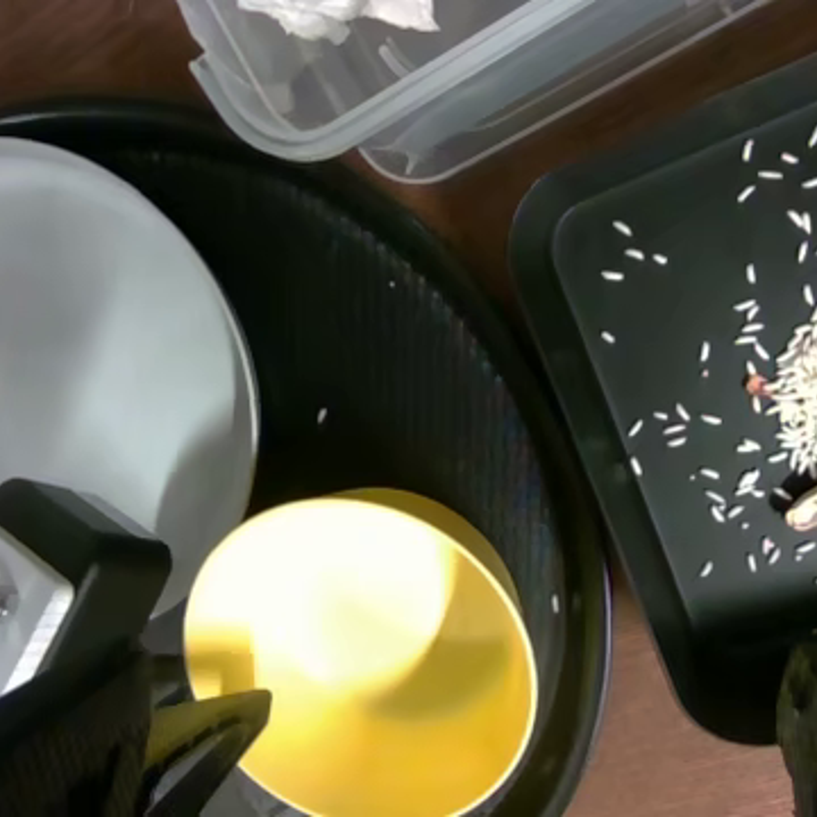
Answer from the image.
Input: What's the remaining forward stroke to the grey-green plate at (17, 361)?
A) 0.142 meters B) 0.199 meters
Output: B)
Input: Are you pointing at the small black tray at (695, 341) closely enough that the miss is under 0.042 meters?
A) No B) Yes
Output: A)
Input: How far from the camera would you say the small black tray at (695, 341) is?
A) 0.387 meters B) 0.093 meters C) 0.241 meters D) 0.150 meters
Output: C)
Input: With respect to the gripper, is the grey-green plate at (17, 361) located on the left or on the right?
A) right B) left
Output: B)
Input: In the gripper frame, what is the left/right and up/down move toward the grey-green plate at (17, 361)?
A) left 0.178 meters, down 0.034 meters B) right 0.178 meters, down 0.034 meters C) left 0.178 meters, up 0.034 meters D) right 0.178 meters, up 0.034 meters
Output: A)
